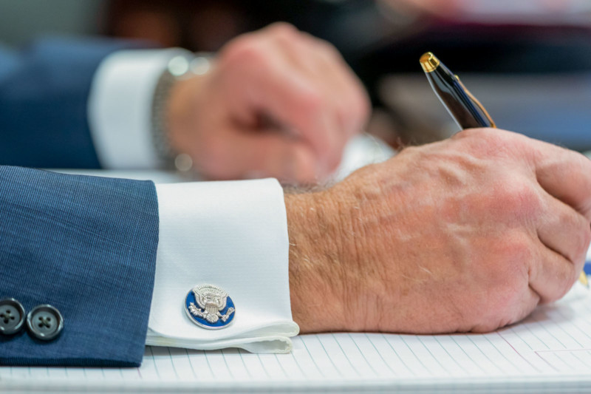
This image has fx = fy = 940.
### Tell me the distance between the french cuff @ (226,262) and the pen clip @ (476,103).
4.7 inches.

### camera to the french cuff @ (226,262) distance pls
13.6 inches.

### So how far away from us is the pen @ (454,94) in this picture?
14.5 inches.

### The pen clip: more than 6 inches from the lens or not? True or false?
True.

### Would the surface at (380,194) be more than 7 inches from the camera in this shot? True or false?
True.

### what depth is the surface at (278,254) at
13.7 inches.

